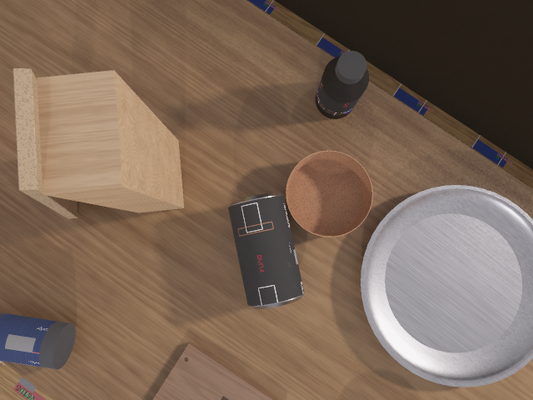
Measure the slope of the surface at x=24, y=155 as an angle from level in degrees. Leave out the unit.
19
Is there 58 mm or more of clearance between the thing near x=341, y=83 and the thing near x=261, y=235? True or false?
true
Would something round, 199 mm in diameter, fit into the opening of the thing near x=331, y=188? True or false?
false
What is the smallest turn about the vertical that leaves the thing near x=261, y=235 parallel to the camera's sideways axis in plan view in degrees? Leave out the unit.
78
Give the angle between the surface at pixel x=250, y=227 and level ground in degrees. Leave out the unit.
20
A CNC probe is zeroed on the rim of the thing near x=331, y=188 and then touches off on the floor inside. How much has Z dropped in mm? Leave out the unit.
35
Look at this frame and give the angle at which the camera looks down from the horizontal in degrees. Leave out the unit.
85
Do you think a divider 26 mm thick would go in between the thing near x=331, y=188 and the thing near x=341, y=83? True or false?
true
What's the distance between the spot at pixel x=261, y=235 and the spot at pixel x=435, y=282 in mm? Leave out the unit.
227
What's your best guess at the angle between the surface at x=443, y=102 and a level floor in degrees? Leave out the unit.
90
